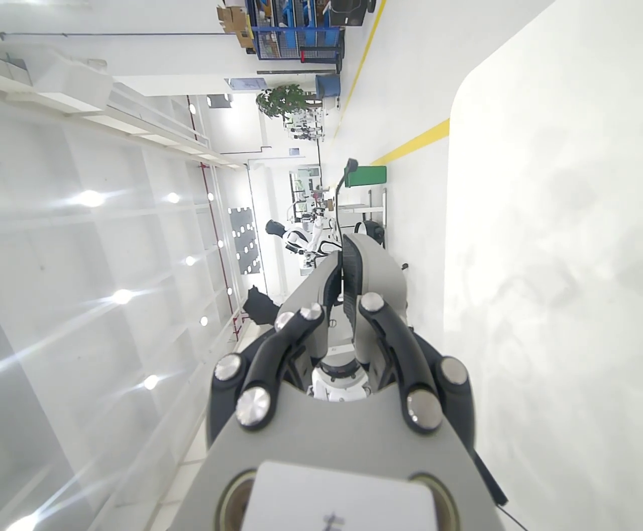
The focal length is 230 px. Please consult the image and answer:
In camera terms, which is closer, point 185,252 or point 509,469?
point 509,469

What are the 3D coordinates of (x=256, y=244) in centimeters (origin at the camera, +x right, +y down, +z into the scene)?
(-278.3, -14.0, 737.4)

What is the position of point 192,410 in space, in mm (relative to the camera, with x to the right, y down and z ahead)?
(-3457, 3780, 5223)

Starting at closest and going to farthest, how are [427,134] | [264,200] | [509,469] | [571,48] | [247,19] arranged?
[571,48] < [509,469] < [427,134] < [247,19] < [264,200]

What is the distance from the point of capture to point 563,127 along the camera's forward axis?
206 mm

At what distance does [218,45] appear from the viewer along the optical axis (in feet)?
12.733

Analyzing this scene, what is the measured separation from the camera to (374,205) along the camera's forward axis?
9.932ft

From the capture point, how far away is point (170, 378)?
4.793m

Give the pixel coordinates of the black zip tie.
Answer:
[350,163]

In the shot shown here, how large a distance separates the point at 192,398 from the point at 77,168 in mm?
5161

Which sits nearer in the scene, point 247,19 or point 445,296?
point 445,296

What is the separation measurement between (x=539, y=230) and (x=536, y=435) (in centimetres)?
23.3

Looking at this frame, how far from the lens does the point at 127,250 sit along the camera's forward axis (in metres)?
4.162

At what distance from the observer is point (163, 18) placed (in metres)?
3.649

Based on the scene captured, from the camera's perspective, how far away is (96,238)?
3.688 metres

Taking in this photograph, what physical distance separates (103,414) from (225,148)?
6598 mm

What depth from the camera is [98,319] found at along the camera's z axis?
3588 millimetres

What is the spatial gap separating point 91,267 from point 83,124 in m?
2.420
